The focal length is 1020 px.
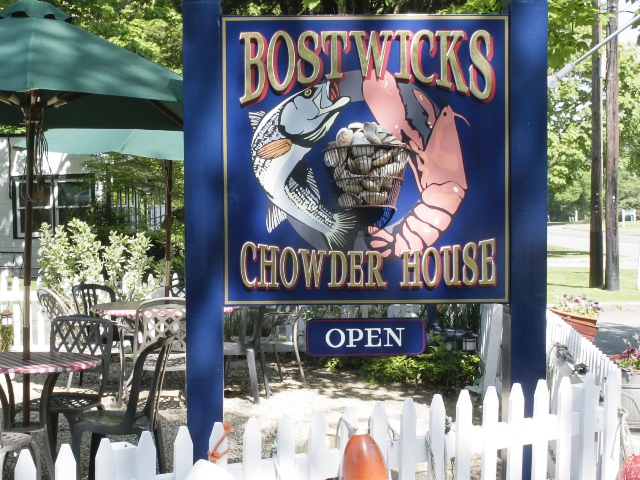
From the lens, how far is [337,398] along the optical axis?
960 centimetres

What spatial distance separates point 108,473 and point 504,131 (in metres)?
2.52

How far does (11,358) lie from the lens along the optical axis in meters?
6.46

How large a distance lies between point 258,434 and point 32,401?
17.9ft

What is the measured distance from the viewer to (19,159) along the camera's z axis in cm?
2449

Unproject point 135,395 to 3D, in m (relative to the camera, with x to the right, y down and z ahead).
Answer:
(-1.06, 0.89, 5.73)

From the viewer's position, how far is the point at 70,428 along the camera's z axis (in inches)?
247

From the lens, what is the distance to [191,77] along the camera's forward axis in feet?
15.2

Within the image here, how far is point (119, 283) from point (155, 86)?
8.24 meters

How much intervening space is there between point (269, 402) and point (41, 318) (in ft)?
15.7

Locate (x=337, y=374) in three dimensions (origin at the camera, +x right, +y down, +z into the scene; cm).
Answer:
(18, 147, 1107)

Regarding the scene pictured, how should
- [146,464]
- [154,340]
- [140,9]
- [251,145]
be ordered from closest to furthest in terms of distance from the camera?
[146,464], [251,145], [154,340], [140,9]

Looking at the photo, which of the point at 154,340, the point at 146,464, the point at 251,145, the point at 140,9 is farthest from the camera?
the point at 140,9

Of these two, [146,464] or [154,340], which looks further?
[154,340]

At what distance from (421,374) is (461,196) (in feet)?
19.6

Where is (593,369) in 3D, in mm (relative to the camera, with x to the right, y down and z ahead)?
(1601, 774, 6131)

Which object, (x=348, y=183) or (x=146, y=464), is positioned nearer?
(x=146, y=464)

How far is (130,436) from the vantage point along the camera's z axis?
5.82 meters

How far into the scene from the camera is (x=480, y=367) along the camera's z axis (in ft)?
34.2

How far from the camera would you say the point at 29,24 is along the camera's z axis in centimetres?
609

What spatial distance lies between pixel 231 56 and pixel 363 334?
4.66 feet

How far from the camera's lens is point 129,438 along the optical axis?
5.83 metres

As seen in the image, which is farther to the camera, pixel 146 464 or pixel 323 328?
pixel 323 328
